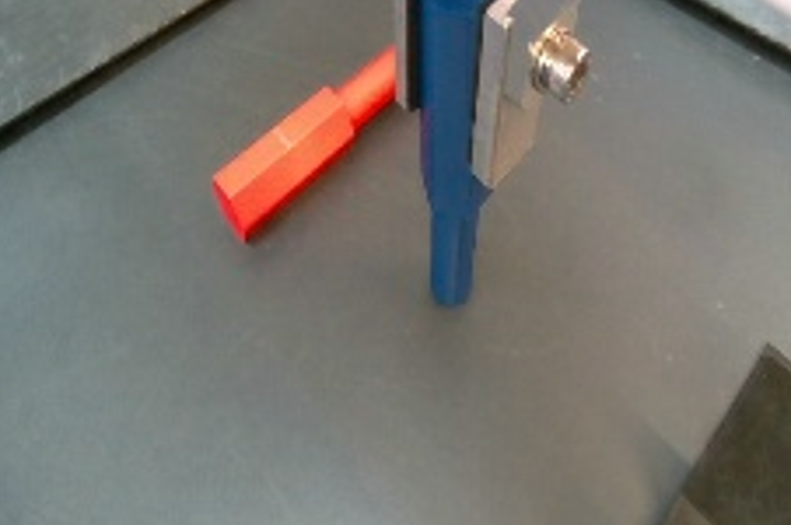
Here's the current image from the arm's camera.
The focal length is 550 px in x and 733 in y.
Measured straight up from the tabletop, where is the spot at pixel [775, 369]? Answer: about 3.6 centimeters
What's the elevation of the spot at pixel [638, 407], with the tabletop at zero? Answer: about 0.0 centimeters
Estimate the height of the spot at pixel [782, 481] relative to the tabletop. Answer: about 2.2 centimeters
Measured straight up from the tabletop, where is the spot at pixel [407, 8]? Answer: about 8.7 centimeters
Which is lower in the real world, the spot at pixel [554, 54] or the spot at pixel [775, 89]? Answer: the spot at pixel [775, 89]
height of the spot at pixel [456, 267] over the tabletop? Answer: about 1.6 centimeters
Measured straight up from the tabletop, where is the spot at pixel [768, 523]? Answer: about 1.5 centimeters
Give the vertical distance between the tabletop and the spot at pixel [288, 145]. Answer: about 1.9 centimeters
